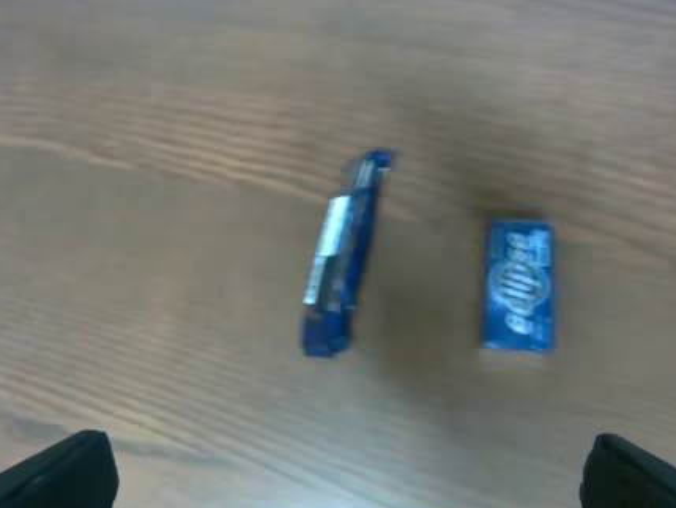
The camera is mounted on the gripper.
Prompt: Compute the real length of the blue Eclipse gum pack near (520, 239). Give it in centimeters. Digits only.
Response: 8

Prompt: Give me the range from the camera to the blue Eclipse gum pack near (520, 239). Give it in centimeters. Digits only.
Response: 31

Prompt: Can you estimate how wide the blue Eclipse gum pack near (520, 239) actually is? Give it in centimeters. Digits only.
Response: 4

